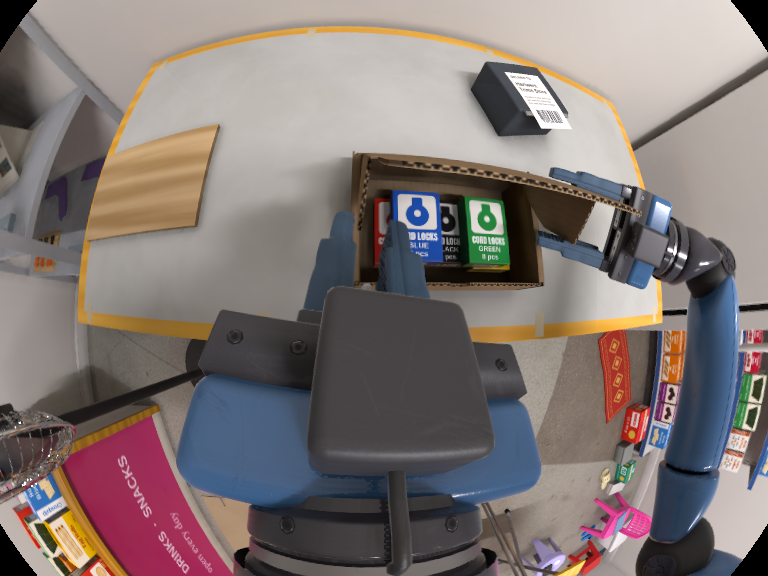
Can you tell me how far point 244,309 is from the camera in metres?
0.302

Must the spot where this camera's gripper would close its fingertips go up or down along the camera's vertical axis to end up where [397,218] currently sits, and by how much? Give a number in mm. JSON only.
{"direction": "up", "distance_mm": 42}

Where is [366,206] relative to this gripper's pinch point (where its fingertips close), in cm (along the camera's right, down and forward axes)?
(-1.2, -7.1, 17.1)

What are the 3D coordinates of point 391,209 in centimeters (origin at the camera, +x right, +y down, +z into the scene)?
(0.8, -8.5, 28.7)

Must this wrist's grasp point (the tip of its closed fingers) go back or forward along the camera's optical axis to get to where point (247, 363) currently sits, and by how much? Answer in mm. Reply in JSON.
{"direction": "back", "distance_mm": 95}

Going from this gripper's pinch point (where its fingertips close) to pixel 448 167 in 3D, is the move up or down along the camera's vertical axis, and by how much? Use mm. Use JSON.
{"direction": "up", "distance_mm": 19}

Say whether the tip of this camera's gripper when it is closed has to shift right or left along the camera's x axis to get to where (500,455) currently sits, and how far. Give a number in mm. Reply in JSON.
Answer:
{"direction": "right", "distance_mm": 39}

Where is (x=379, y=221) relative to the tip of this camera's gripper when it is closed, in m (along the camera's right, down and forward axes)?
(0.004, -0.045, 0.145)

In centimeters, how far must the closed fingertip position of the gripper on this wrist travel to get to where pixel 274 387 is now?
11.2

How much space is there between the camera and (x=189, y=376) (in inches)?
29.49

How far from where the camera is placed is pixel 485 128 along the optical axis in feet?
1.191

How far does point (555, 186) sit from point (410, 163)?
0.072m

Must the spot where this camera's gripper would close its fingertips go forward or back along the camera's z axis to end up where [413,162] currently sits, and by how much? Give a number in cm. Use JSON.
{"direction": "back", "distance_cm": 5.3}

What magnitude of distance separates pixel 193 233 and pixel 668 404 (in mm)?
2438

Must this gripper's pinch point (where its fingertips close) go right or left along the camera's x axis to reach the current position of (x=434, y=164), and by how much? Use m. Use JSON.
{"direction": "right", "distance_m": 0.030}

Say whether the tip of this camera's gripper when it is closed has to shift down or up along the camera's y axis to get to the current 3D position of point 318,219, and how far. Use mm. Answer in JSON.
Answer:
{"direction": "up", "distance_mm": 55}

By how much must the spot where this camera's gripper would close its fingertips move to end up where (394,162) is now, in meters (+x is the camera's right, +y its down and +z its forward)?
(0.014, -0.024, -0.047)

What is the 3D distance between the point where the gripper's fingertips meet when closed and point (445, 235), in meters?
0.175

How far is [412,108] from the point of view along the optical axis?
1.155ft
